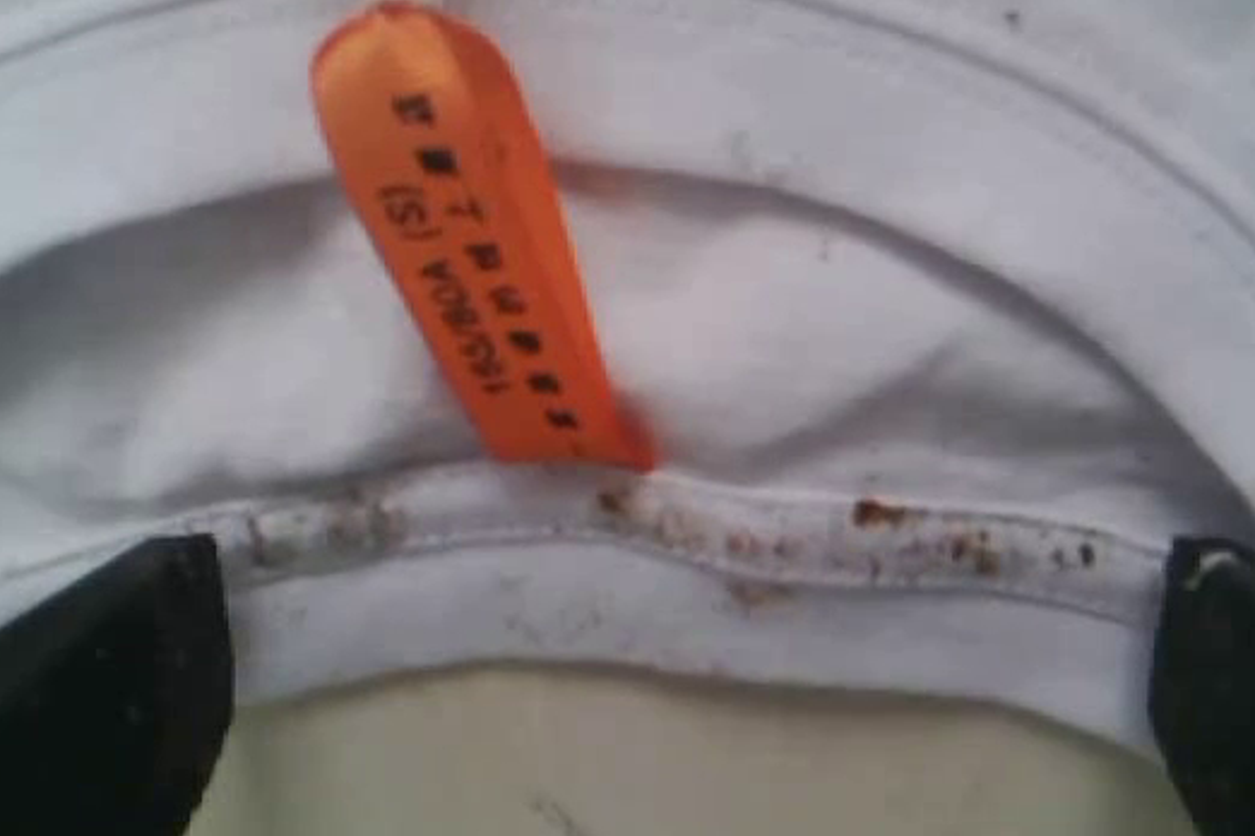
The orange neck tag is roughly 1.6 cm across.
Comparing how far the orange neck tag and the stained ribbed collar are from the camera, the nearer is the orange neck tag.
